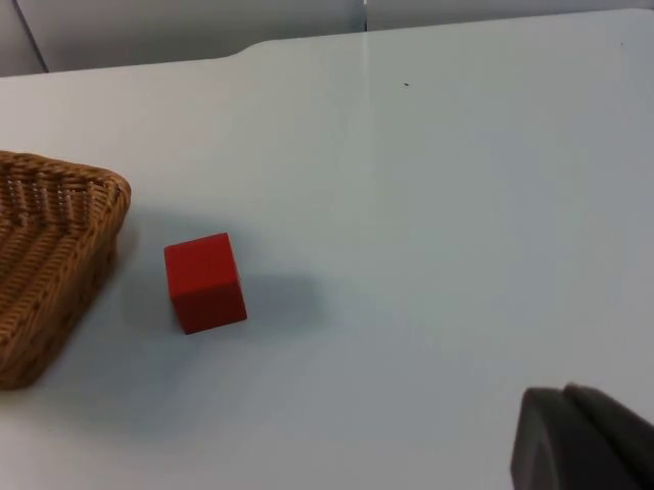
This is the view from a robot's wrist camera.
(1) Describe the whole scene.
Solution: A red cube sits on a pale tabletop, to the right of a brown woven basket that is cut off by the left edge. Most of the table to the right is bare, and a dark object, probably part of the gripper, shows in the bottom right corner. A grey surface runs along the top behind the table.
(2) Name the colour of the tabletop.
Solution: The tabletop is white, with a slightly bluish-grey tint.
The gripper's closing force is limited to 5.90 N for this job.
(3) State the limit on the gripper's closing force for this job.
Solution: 5.90 N
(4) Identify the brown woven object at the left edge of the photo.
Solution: It is a wicker-style basket, only partly in view.
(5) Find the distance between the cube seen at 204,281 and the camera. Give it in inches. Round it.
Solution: 17
